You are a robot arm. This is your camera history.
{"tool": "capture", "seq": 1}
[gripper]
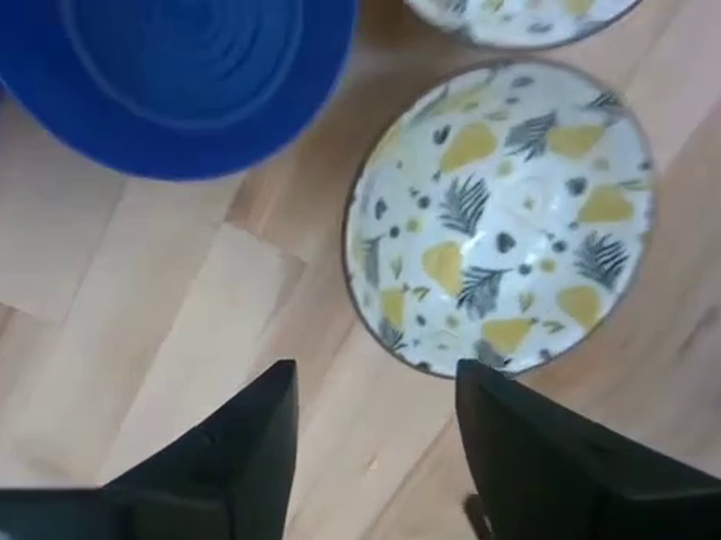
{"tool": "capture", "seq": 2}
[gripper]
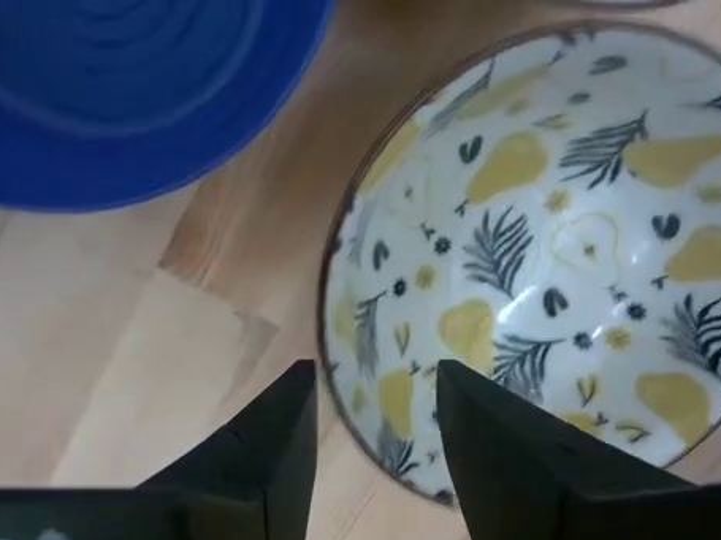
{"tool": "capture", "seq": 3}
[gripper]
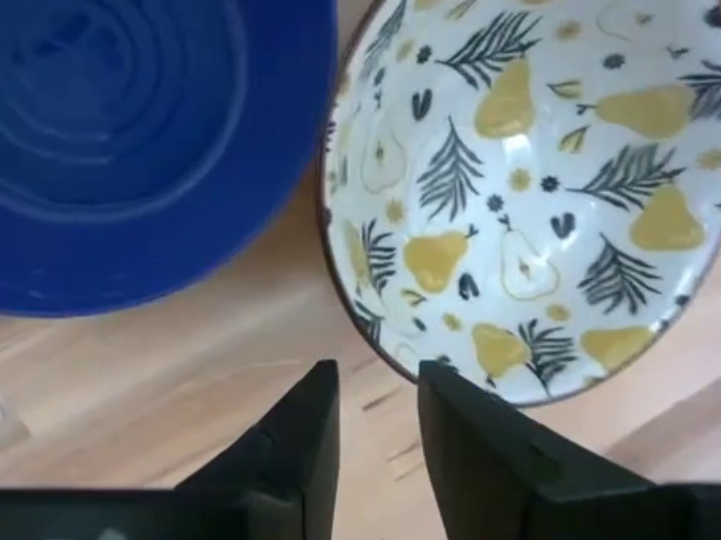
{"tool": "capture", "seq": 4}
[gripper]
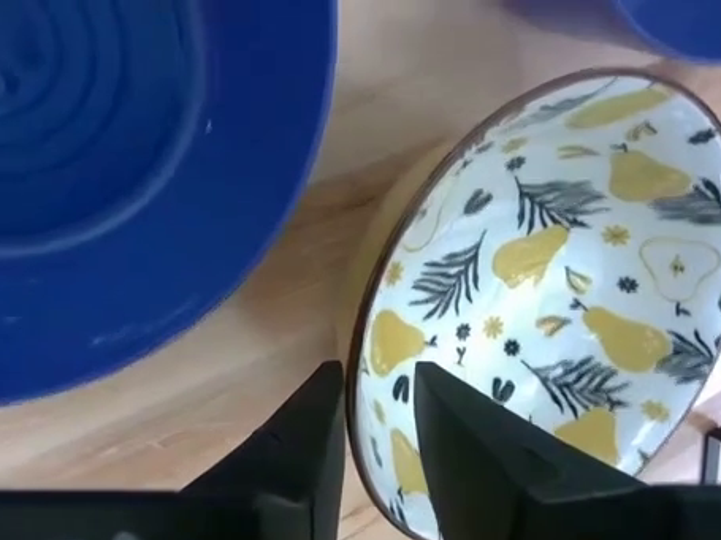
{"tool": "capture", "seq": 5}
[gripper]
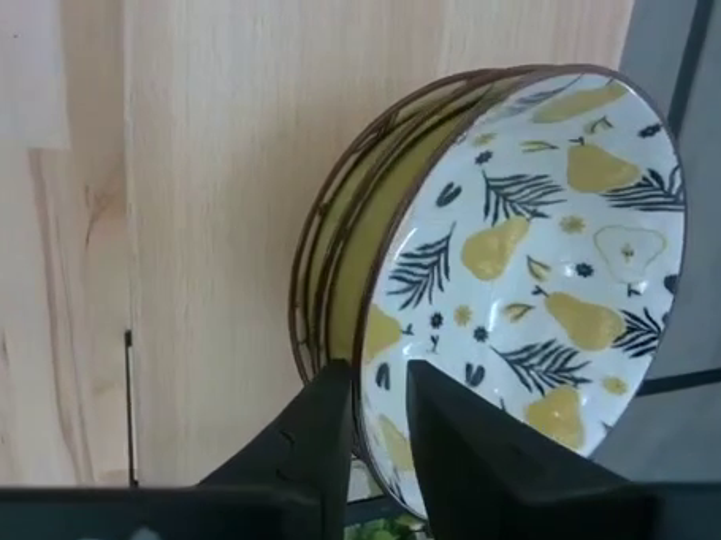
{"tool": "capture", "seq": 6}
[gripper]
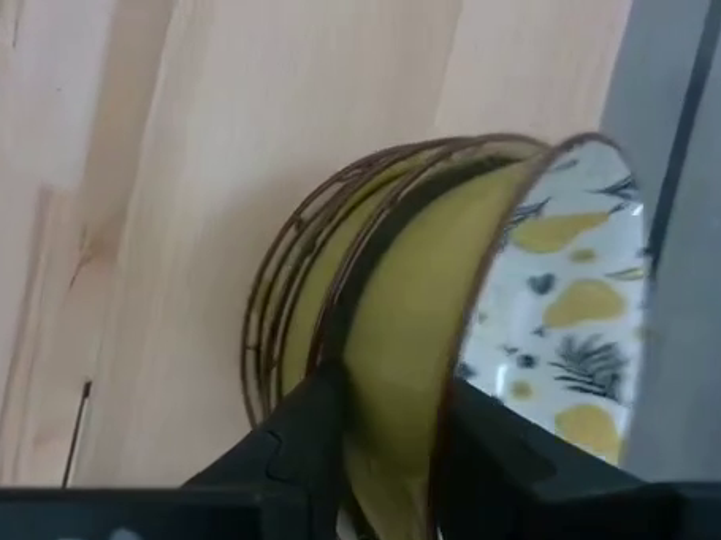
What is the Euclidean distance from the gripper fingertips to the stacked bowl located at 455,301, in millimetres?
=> 33 mm away.
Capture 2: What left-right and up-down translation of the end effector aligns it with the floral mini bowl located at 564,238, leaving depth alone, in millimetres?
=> That's 61 mm right and 16 mm up.
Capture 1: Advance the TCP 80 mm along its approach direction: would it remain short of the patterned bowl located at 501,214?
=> yes
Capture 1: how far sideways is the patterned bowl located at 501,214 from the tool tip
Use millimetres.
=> That's 68 mm right.
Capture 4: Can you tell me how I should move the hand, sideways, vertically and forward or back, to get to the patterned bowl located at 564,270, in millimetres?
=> 62 mm right, 6 mm up and 53 mm forward to get there.
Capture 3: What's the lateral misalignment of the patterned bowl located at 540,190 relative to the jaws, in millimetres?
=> Best guess: 60 mm right.
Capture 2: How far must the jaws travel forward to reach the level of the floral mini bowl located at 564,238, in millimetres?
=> Something like 54 mm.
